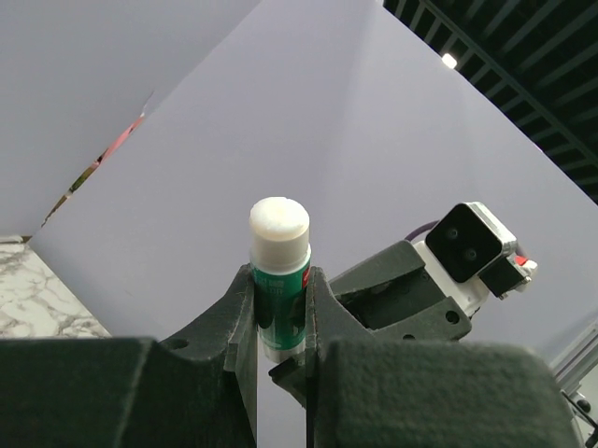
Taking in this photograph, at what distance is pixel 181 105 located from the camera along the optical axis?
2.750ft

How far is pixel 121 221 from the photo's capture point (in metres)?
0.844

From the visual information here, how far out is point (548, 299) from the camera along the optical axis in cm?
75.7

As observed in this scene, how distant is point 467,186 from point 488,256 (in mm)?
610

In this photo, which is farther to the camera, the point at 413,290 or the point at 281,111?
the point at 281,111

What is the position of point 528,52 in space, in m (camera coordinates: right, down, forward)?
(1.417, -1.103, 2.269)

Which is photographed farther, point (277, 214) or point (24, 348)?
point (277, 214)

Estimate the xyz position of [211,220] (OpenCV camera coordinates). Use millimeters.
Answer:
(-204, -18, 824)

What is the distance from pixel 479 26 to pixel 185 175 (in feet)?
8.024

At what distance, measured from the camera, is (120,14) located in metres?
0.609

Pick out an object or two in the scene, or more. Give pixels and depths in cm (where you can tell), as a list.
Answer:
- white cap [278,219]: 10.6 cm
- stick [278,299]

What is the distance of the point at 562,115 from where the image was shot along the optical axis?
2.396m

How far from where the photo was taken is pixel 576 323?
752 millimetres

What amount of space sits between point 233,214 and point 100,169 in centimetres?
33.9

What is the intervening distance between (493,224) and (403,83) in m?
0.653

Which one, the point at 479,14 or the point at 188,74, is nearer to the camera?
the point at 188,74

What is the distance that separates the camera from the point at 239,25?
83.0 cm

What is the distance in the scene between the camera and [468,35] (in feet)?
8.142
